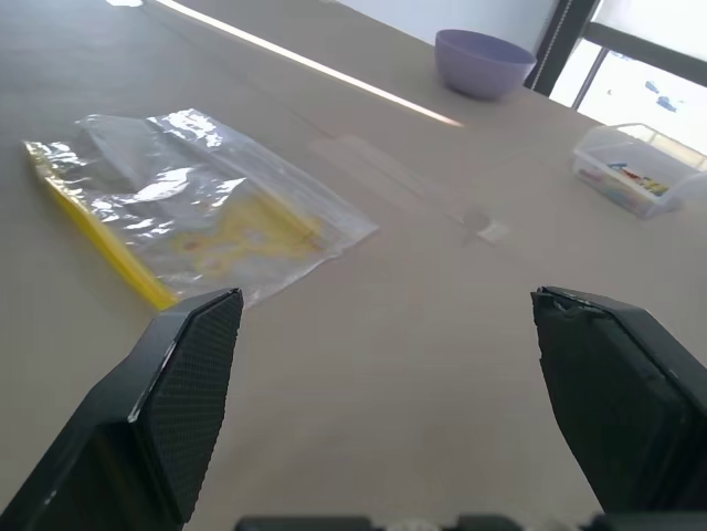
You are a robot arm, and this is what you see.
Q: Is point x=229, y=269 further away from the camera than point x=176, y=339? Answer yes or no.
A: Yes
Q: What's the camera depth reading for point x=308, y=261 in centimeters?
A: 27.7
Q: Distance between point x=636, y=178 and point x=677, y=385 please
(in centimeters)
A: 47.4
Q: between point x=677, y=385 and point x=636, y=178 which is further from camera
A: point x=636, y=178
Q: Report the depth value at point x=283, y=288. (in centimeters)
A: 25.5
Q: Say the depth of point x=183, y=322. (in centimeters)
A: 7.6
